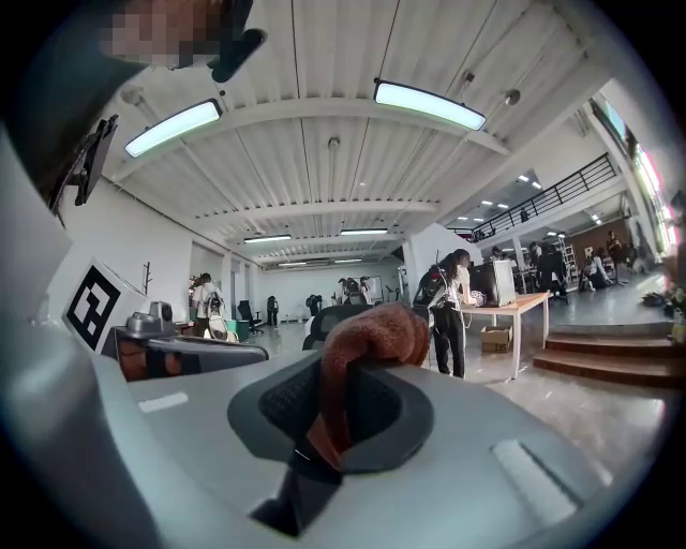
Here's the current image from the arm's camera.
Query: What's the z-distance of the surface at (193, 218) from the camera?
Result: 2.79 m
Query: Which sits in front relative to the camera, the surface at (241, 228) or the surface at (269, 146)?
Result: the surface at (269, 146)
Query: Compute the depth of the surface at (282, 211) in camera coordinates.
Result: 3.02 m
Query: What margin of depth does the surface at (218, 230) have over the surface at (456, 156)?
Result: 1.67 m
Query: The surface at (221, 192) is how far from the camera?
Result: 2.30 m
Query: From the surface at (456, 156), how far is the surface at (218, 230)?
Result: 5.26 m
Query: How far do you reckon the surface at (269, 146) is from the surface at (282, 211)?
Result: 1.44 m
